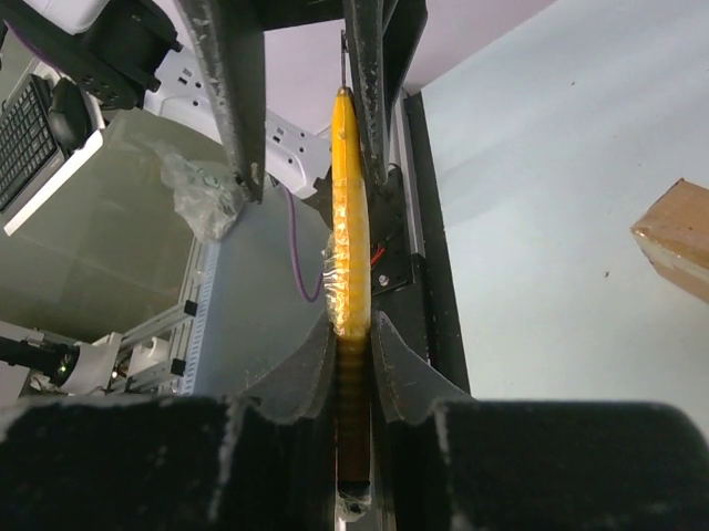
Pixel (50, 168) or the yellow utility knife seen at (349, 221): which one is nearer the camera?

The yellow utility knife seen at (349, 221).

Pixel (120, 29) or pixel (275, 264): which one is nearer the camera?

Pixel (120, 29).

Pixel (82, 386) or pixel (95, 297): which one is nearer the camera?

Pixel (82, 386).

